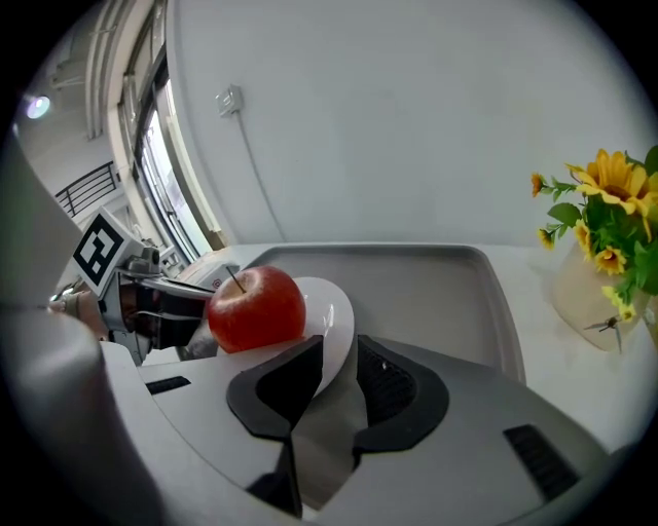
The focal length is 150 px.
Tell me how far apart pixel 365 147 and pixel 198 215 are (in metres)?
1.673

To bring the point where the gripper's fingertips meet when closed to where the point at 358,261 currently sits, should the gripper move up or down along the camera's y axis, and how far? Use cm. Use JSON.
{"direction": "up", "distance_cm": 5.3}

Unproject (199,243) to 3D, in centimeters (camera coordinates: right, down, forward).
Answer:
(-167.7, -22.2, 158.1)

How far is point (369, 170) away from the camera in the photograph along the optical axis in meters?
0.342

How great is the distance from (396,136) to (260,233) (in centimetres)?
57.5

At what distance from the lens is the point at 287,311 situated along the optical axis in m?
0.118

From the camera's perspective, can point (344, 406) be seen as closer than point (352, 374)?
Yes

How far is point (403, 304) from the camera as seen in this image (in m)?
0.152

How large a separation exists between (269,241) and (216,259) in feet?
0.732

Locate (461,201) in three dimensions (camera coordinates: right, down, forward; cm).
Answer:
(30.4, -14.4, 29.9)

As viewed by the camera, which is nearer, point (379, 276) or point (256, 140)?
point (379, 276)

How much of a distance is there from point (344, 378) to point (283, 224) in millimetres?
520

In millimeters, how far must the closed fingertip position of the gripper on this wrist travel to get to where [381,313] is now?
71

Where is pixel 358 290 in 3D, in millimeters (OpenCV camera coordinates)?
(29, 35, 187)

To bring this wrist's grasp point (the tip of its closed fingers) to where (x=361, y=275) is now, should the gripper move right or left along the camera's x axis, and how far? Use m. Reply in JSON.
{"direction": "right", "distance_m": 0.043}

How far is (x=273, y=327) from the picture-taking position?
111 millimetres

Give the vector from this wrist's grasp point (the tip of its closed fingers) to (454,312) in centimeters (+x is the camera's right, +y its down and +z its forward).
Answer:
(12.3, -0.4, 1.7)

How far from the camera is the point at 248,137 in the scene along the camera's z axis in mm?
379

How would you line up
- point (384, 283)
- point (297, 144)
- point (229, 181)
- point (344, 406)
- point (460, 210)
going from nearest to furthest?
point (344, 406) → point (384, 283) → point (460, 210) → point (297, 144) → point (229, 181)

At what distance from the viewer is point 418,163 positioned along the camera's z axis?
0.959 feet

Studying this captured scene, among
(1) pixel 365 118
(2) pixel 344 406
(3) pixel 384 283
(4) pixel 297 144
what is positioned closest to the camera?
(2) pixel 344 406

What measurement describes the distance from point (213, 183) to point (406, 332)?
830 mm

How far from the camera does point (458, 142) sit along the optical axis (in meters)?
0.230

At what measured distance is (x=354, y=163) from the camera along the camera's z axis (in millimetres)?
346

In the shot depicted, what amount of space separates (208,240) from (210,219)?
8.71 inches

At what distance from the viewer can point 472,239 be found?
0.334m
